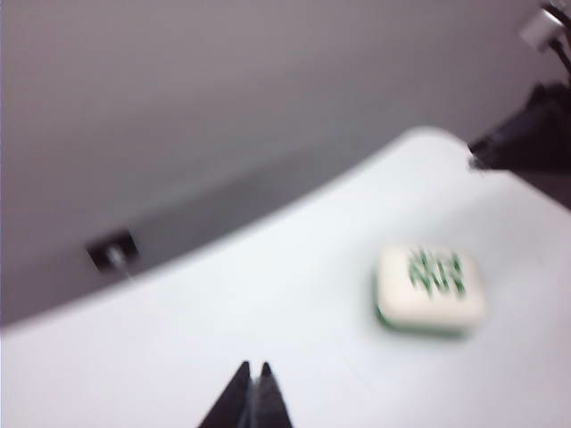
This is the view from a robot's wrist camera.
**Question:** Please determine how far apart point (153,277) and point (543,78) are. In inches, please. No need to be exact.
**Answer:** Estimated: 53 inches.

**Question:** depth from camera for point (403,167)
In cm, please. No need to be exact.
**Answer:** About 60 centimeters from the camera.

